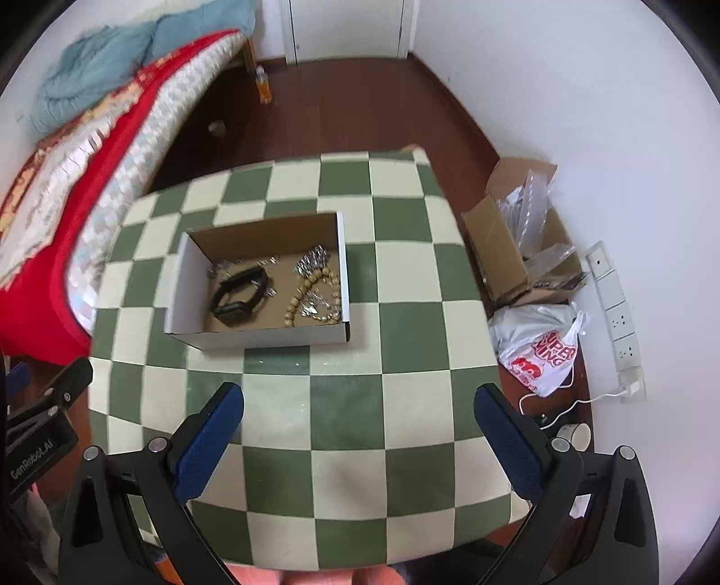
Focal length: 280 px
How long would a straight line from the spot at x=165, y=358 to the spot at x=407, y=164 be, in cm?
44.2 centimeters
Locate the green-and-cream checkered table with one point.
x=351, y=405
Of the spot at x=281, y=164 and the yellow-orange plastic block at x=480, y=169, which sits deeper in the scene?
No yellow-orange plastic block in view, so I can't say.
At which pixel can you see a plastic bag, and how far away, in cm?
x=540, y=351, 55.9 centimeters
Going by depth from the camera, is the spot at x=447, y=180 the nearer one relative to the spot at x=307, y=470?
no
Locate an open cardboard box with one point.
x=265, y=335
